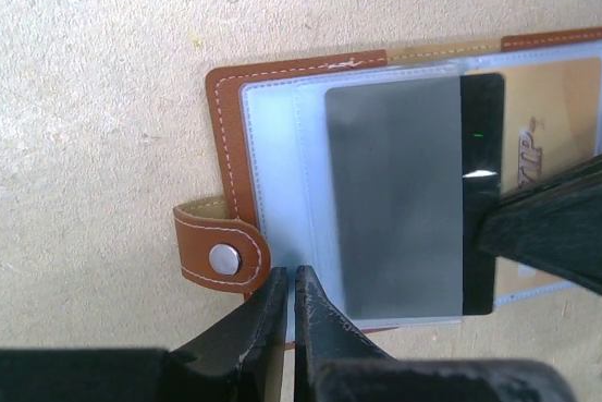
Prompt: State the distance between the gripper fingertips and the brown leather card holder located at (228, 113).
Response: 5.9cm

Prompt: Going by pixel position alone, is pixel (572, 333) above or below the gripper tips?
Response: below

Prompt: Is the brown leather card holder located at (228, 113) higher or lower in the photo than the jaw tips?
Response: higher

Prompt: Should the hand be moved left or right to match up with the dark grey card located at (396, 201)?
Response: right

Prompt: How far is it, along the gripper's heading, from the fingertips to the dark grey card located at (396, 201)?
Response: 1.7cm

